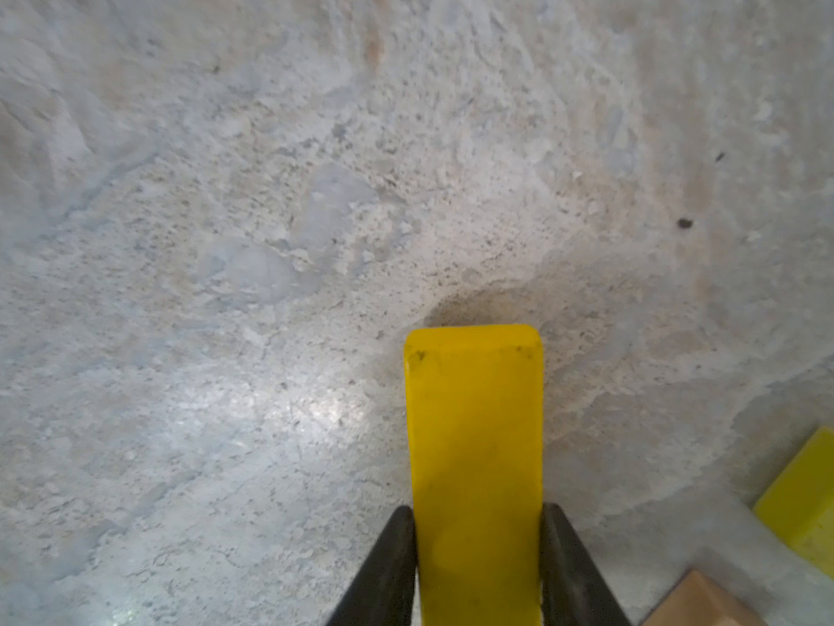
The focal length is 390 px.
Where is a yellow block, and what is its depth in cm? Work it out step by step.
Position in the image: (472, 369)
Opposite edges: (411, 475), (541, 475)
Size in the image = 541 − 411 = 130 px
Real size ≈ 2.7 cm
Distance = focal length × real size ÷ size in the image = 390 × 2.7 ÷ 130 = 8.1 cm
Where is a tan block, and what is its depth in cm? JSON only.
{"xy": [699, 603], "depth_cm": 10.5}
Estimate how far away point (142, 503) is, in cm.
10.8
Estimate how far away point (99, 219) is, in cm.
9.5
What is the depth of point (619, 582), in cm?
11.2
